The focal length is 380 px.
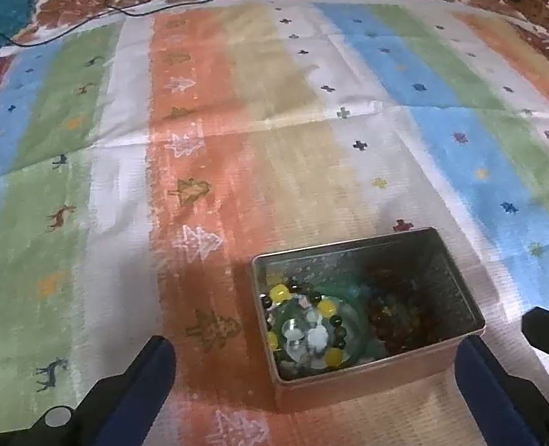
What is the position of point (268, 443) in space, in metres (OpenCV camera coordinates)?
(-0.007, 0.148, 0.227)

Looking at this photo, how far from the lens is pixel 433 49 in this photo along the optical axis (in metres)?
0.597

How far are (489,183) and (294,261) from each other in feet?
0.911

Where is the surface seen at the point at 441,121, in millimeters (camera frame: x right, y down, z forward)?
(216, -135, 454)

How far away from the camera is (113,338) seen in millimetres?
269

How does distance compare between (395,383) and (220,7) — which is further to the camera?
(220,7)

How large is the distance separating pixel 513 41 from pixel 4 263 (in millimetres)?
1016

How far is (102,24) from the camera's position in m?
0.621

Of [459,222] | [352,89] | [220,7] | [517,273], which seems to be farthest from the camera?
[220,7]

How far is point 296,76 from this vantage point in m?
0.500

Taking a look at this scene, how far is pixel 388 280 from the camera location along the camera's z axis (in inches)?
11.70

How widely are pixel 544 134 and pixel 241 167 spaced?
1.505 ft

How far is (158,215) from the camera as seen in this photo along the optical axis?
1.143 feet

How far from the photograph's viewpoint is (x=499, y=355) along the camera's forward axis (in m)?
0.257

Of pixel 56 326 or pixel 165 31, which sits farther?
pixel 165 31

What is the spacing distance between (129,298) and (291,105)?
0.980 feet

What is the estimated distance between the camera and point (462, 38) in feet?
2.121
